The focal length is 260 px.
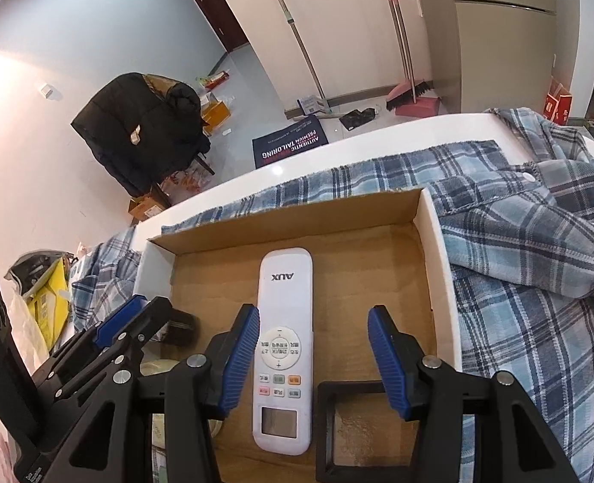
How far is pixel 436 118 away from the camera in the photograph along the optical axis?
234mm

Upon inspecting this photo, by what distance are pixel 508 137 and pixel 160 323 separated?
0.350m

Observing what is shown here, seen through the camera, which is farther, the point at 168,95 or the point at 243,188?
the point at 168,95

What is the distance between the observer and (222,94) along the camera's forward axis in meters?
2.332

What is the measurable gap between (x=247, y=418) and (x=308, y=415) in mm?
54

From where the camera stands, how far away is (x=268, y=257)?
199mm

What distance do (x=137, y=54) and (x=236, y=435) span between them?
113.86 inches

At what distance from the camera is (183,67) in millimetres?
2359

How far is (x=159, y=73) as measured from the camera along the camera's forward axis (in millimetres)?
2012

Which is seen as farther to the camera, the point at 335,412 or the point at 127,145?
the point at 127,145

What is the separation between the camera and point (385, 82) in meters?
1.283

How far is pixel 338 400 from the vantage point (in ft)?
0.461

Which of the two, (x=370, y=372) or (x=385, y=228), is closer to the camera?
(x=370, y=372)

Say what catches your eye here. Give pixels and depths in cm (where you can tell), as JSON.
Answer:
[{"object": "yellow packet", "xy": [48, 299]}, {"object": "white table", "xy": [397, 127], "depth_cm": 24.7}, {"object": "open cardboard box", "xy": [433, 248], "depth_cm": 13.6}, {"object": "blue plaid shirt", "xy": [547, 256]}, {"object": "white AUX remote", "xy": [284, 350], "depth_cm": 16.1}]

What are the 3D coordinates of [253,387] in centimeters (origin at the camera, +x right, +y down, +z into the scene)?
(-3.0, 9.7, 15.6)

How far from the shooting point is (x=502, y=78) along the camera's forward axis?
704 mm

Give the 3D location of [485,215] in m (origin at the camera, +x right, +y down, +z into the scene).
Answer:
(0.134, -0.019, 0.153)

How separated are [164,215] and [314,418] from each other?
0.304 meters
